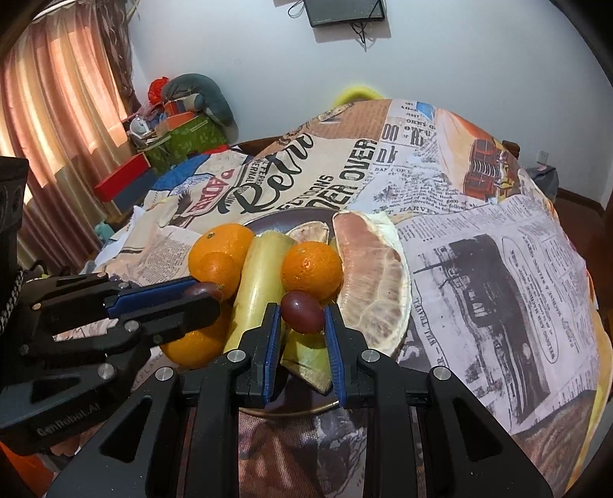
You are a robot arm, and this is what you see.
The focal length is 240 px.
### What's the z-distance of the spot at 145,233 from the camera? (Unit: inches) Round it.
about 14 inches

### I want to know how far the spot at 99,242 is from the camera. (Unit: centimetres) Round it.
about 124 centimetres

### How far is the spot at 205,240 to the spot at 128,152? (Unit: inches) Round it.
about 71 inches

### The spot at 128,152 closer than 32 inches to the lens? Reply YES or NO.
NO

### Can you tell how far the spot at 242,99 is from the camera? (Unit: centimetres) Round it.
about 131 centimetres

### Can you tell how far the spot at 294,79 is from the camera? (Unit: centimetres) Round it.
about 112 centimetres

